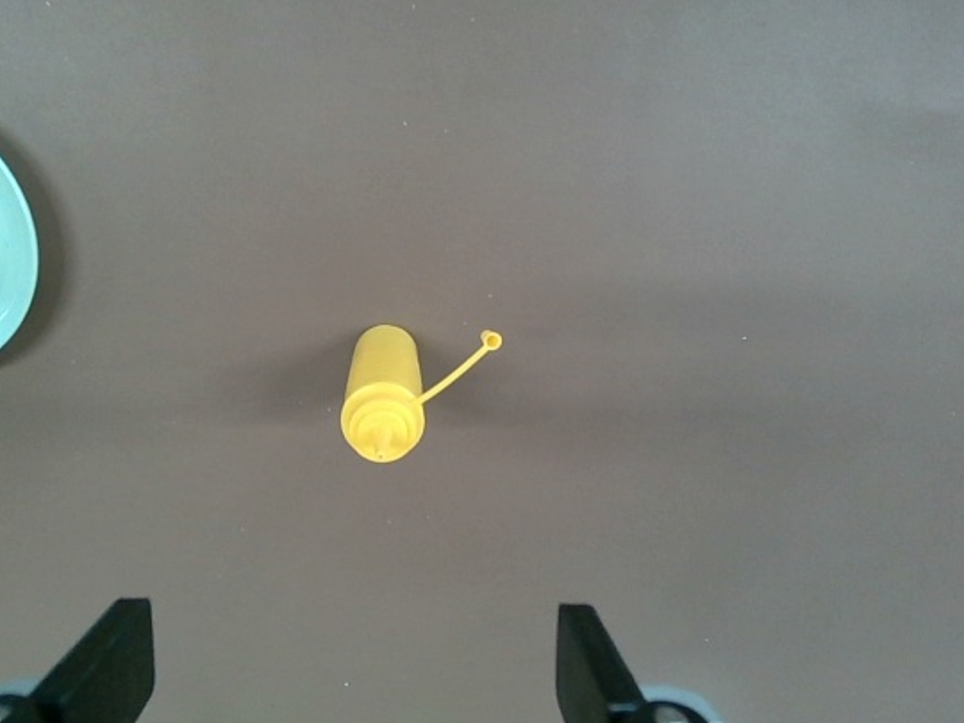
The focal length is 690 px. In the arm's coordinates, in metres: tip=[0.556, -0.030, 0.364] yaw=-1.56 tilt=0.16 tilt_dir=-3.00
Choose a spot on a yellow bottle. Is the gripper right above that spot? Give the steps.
Yellow bottle: at (384, 416)
Spot straight below the gripper: (375, 312)
Gap right in the picture ≈ 0.007 m
Gap up in the picture ≈ -0.028 m
Picture right, in the arm's axes = (cos(yaw), sin(yaw)) = (cos(-1.56), sin(-1.56)) = (0.011, -1.000)
Picture up, in the arm's axes = (-sin(yaw), cos(yaw)) = (1.000, 0.011)
Move = gap right · picture right + gap up · picture up = 0.007 · (0.011, -1.000) + (-0.028) · (1.000, 0.011) = (-0.028, -0.007) m
New position = tip + move = (0.556, -0.030) + (-0.028, -0.007) = (0.528, -0.037) m
Length of the move = √((-0.028)² + (-0.007)²) = 0.029 m
Lined up (within 0.02 m)? 0.029 ≥ 0.02, so no
